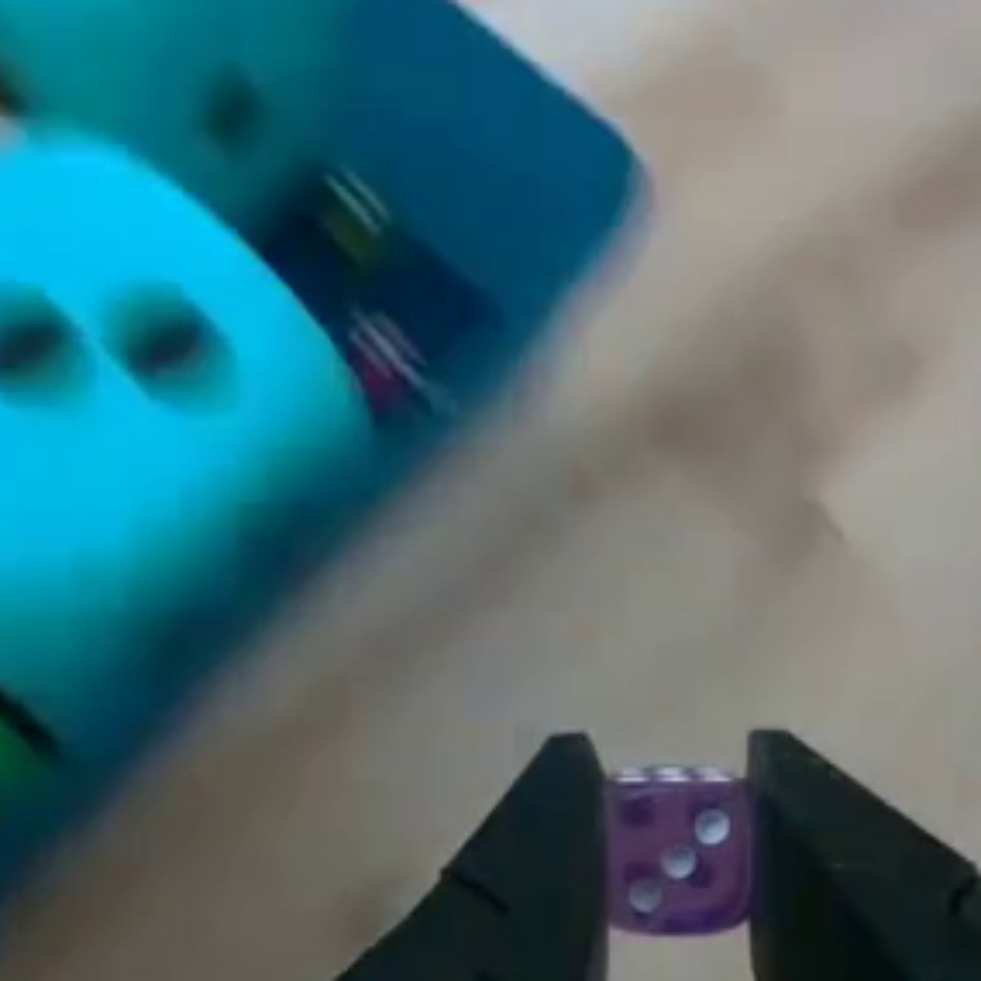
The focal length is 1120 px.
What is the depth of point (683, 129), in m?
0.33
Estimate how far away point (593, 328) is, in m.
0.30
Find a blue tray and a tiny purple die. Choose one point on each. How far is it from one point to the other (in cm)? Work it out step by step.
Blue tray: at (504, 177), depth ≈ 26.0 cm
Tiny purple die: at (679, 807), depth ≈ 10.1 cm
Gap in the image plane ≈ 11.8 cm
Depth gap = 26.0 - 10.1 = 15.9 cm
Total distance = sqrt(gap in the image plane^2 + depth gap^2) = sqrt(11.8^2 + 15.9^2) = 19.8 cm
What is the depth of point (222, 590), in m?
0.19
